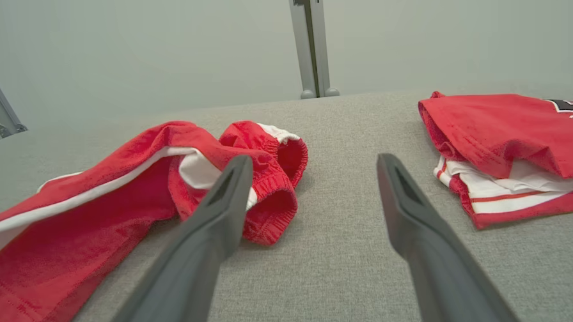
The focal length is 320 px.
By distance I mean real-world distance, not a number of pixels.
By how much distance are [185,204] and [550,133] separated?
0.328 metres

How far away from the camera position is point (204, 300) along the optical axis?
0.074 meters

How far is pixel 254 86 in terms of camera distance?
0.903m

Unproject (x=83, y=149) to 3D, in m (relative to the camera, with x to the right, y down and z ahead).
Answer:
(-0.297, -0.018, 0.473)

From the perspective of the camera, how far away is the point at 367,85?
0.844 metres

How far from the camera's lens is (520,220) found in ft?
0.793

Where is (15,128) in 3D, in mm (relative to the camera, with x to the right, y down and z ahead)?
(-902, -109, 1061)

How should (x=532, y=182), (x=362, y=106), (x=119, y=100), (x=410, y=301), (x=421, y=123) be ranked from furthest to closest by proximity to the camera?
(x=119, y=100) > (x=362, y=106) > (x=421, y=123) > (x=532, y=182) > (x=410, y=301)

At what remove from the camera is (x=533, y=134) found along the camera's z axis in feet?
0.913

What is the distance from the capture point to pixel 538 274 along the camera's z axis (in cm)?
20.9

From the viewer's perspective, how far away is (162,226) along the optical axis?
30.4 centimetres

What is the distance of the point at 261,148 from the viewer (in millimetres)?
281

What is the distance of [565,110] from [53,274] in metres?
0.499

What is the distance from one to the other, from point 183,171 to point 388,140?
22.6cm

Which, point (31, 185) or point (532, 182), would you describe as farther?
point (31, 185)

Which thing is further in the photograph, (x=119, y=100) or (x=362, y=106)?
(x=119, y=100)

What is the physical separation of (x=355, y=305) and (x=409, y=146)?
0.623ft

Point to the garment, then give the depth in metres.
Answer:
(105, 190), 0.250 metres

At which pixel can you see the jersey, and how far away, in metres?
[533, 140], 0.236 metres
